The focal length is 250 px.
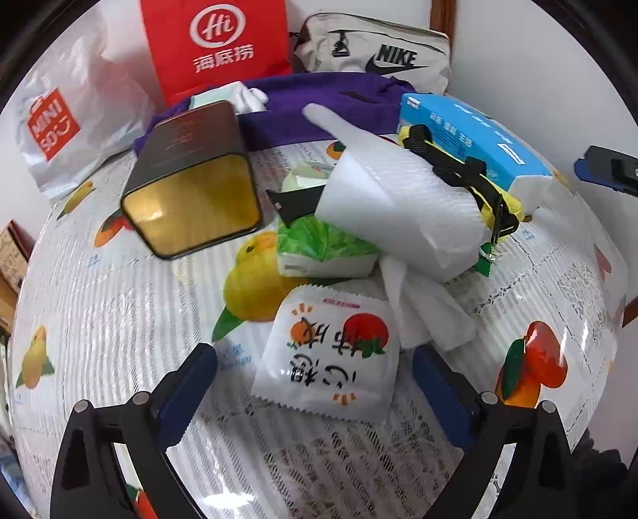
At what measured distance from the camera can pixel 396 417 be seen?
9.6 centimetres

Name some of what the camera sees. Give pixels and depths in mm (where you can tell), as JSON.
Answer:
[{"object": "dark green tin", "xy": [191, 180], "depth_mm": 110}, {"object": "white snack packet", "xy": [328, 355], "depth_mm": 111}, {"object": "white foam sheet", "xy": [398, 208]}, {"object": "green tissue pack", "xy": [324, 250], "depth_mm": 126}]

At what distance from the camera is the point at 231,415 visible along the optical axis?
0.098 metres

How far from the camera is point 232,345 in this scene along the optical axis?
11.6cm

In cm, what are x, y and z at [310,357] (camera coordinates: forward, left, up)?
(11.1, 0.2, -3.7)

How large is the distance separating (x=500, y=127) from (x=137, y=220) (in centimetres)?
31.9

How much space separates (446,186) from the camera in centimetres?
9.2

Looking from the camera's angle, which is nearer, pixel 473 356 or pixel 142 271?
pixel 473 356

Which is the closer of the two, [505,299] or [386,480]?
[386,480]

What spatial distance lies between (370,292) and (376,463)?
0.291ft

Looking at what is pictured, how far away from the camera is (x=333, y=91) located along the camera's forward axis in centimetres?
32.4

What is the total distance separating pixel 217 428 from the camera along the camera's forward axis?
94mm

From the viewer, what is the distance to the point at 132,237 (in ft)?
0.532

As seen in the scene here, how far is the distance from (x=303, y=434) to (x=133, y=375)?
10.1 centimetres

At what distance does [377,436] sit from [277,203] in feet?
0.425

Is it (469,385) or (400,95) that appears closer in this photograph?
(469,385)

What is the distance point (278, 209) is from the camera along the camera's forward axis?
0.130 metres

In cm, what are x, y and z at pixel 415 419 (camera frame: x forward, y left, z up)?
(9.5, -4.8, -6.7)
